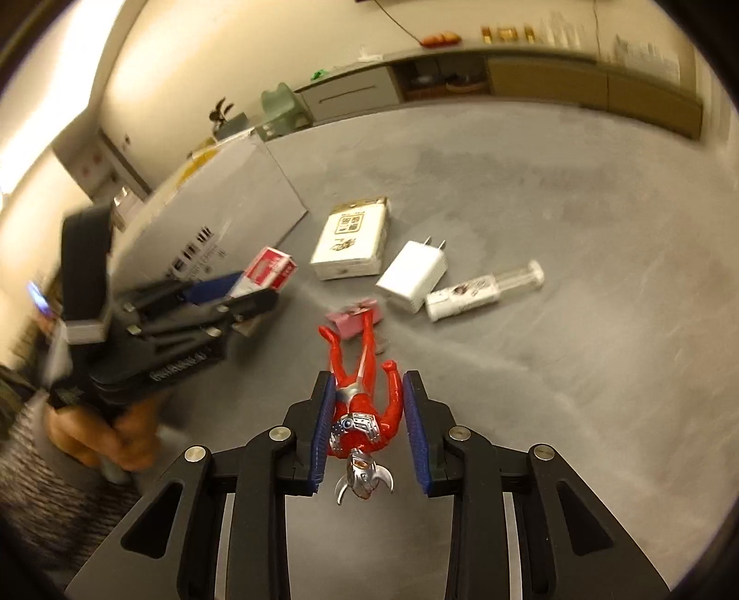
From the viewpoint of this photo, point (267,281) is 20.7 centimeters away.
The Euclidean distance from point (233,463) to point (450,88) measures 160.5 centimeters.
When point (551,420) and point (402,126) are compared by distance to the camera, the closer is point (551,420).
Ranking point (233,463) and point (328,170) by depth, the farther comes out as point (328,170).
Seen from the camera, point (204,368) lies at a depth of 14.0 centimeters.
